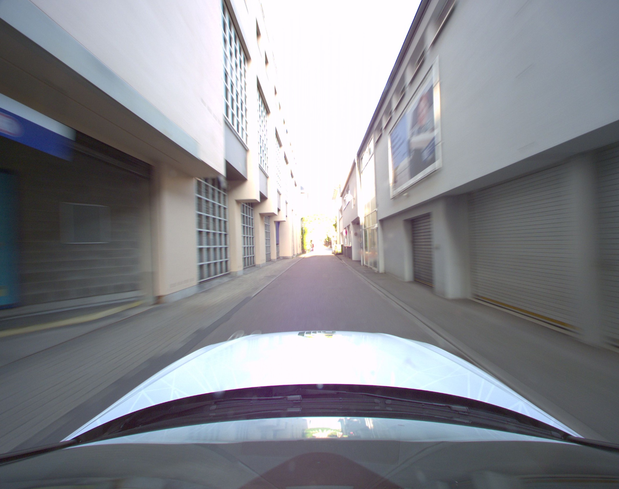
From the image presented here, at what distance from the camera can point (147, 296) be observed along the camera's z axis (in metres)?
5.86

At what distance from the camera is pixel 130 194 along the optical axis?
573 centimetres

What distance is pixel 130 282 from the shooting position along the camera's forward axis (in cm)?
573

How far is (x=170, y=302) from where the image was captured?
237 inches

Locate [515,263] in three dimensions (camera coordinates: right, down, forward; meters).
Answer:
(3.95, 0.40, 4.54)

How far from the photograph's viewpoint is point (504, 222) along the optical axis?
4759 mm

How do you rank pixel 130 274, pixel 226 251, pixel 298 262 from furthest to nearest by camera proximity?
1. pixel 298 262
2. pixel 226 251
3. pixel 130 274

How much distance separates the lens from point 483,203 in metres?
5.34

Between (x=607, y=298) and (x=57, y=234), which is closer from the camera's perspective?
(x=607, y=298)

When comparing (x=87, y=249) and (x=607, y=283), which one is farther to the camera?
(x=87, y=249)

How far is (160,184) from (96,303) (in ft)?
10.1

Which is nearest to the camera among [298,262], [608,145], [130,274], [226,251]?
[608,145]

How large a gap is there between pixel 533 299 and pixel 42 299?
9524mm

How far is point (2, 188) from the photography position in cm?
435

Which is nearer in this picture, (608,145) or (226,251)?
(608,145)

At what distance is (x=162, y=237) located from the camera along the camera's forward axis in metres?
5.87

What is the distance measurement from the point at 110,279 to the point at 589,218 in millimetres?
8981

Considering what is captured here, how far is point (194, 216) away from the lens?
8.15 m

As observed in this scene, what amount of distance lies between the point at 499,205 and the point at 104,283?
8996mm

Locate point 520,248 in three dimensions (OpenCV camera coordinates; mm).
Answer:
(3964, 102, 4434)

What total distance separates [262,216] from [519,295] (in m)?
14.4

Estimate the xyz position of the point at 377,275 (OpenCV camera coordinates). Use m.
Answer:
(2.99, 1.50, 10.91)

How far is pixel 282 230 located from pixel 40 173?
20453 millimetres
